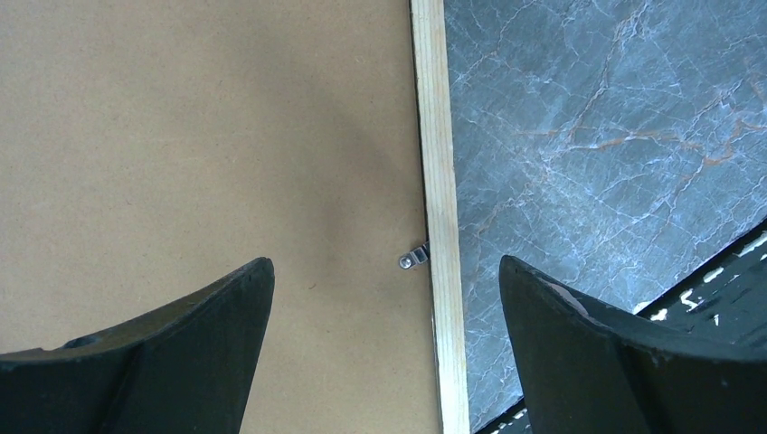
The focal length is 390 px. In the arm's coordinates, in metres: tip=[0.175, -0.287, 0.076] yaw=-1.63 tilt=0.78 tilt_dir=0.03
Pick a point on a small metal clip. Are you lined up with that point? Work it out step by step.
Small metal clip: pixel (413, 259)
Spot straight below the gripper: (395, 242)
Offset right in the picture ≈ 0.011 m
Offset up in the picture ≈ -0.009 m
Picture right, in the arm's axes = (cos(yaw), sin(yaw)) = (cos(-1.63), sin(-1.63)) = (-0.059, -0.998)
Picture up, in the arm's axes = (-sin(yaw), cos(yaw)) = (0.998, -0.059)
Move = offset right · picture right + offset up · picture up = 0.011 · (-0.059, -0.998) + (-0.009) · (0.998, -0.059) = (-0.010, -0.010) m
New position = tip + move = (0.175, -0.287) + (-0.010, -0.010) = (0.165, -0.297) m
Distance to move = √((-0.010)² + (-0.010)²) = 0.014 m
Lined up (within 0.02 m)? 0.014 < 0.02, so yes
